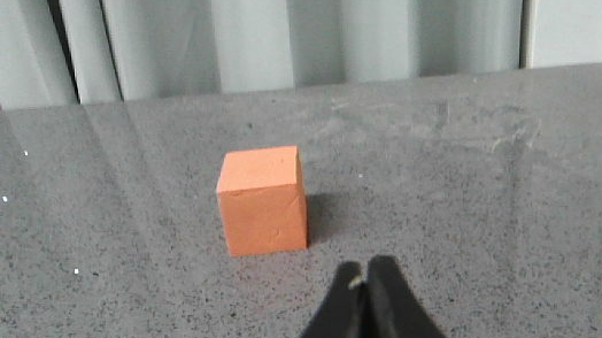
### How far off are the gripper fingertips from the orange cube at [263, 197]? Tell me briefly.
Around 31.1 centimetres, I'd say.

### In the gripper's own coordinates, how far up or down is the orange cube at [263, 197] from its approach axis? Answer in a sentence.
It's 11.0 centimetres down in the gripper's frame.

